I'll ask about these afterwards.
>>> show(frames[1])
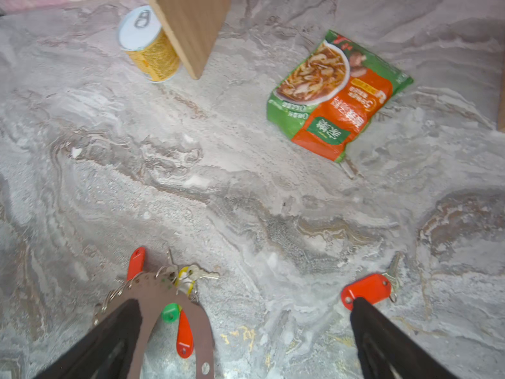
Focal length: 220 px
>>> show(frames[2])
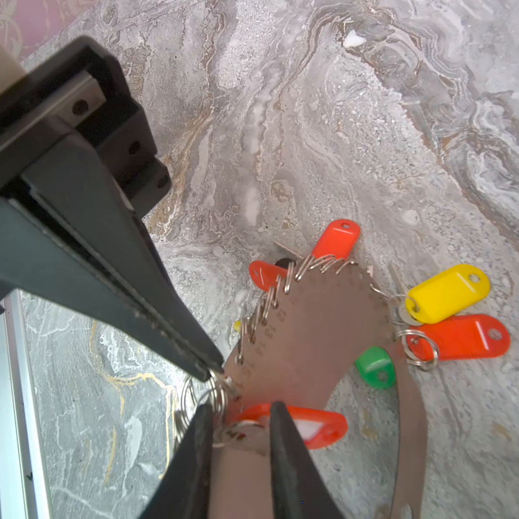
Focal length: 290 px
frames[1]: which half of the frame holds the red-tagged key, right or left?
right
